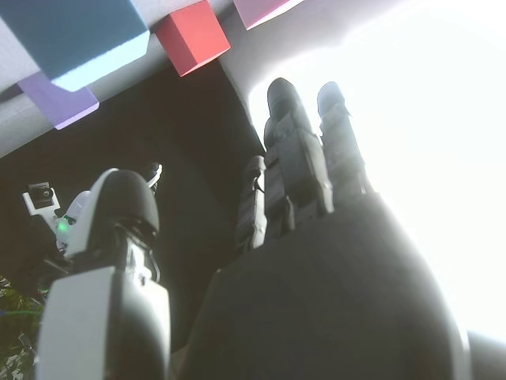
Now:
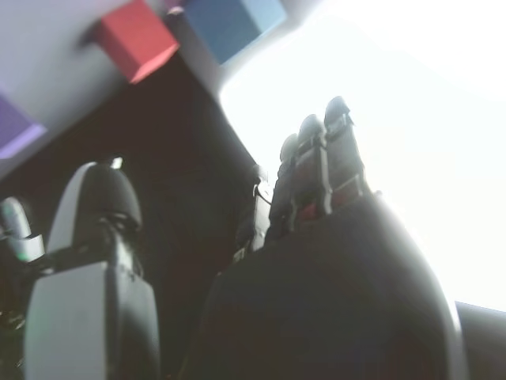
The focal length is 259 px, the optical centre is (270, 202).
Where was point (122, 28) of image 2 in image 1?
[185, 27]
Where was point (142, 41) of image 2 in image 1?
[201, 41]
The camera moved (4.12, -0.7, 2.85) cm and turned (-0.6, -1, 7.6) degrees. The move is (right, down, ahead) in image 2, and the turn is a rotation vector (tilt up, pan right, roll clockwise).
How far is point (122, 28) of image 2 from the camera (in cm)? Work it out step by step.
Same point in image 1: (185, 27)
Lens distortion: small
With the camera's turn undone = (185, 27) rotated by (0.6, 1, -7.6) degrees = (167, 37)
Shift in x = 167 - 122 = 45 px
Pixels from centre = 167 - 270 = -103 px
Depth = (focal length * move right - pixels from centre * move ahead) / shift = (259 * 4.12 - (-103) * 2.85) / 45 = (1067.08 - (-293.55)) / 45 = 1360.63 / 45 = 30.2 cm
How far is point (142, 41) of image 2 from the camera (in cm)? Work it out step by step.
Same point in image 1: (201, 41)
Lens distortion: small
With the camera's turn undone = (201, 41) rotated by (0.6, 1, -7.6) degrees = (185, 48)
Shift in x = 185 - 142 = 43 px
Pixels from centre = 185 - 270 = -85 px
Depth = (focal length * move right - pixels from centre * move ahead) / shift = (259 * 4.12 - (-85) * 2.85) / 43 = (1067.08 - (-242.25)) / 43 = 1309.33 / 43 = 30.4 cm
